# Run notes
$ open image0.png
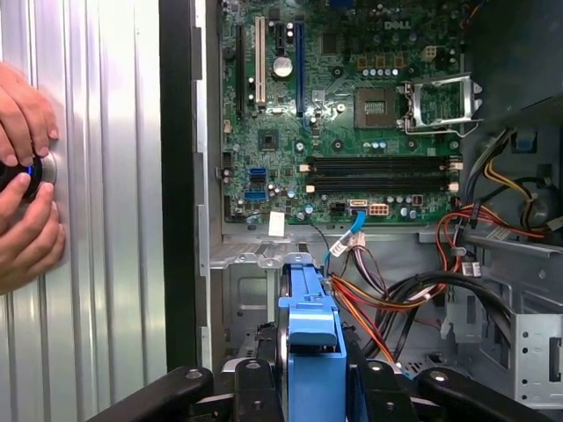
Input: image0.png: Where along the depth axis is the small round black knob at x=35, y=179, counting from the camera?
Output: 36.8 centimetres.
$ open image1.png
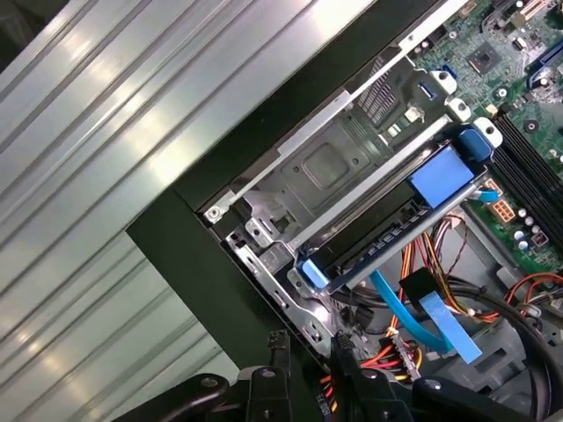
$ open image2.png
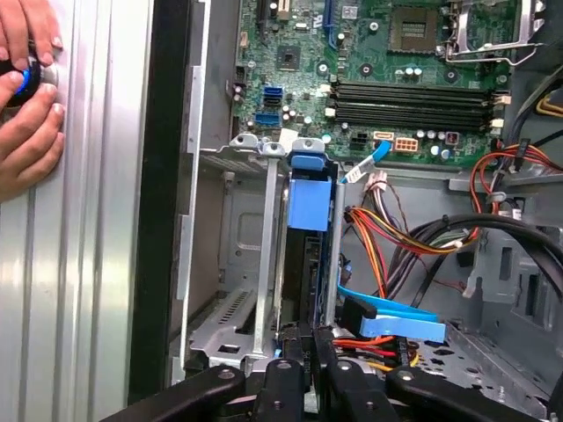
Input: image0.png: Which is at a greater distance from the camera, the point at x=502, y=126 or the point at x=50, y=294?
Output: The point at x=50, y=294.
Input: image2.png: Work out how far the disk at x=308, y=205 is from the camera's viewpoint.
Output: 18.5 centimetres.
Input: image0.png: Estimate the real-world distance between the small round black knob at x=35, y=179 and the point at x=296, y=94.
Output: 29.3 centimetres.
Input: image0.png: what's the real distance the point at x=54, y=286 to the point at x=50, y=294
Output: 1.0 centimetres.
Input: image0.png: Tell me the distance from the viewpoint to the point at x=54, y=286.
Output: 39.4 centimetres.
